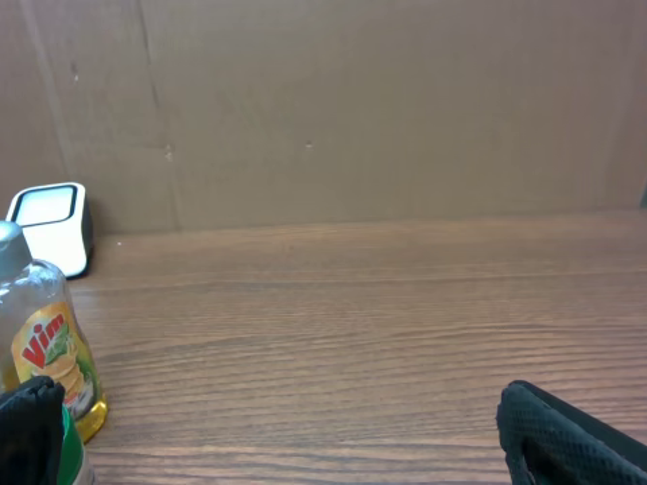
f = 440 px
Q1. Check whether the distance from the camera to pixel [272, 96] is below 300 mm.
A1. No

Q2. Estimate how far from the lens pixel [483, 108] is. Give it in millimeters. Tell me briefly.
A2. The depth is 580 mm.

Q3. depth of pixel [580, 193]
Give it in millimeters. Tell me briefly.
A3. Somewhere near 643 mm.

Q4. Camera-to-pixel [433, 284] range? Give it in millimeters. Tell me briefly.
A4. Looks like 481 mm.

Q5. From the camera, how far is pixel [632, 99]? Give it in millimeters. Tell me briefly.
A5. Depth: 587 mm.

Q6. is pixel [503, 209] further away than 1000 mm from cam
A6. No

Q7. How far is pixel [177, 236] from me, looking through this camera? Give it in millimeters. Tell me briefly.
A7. Looks like 612 mm.

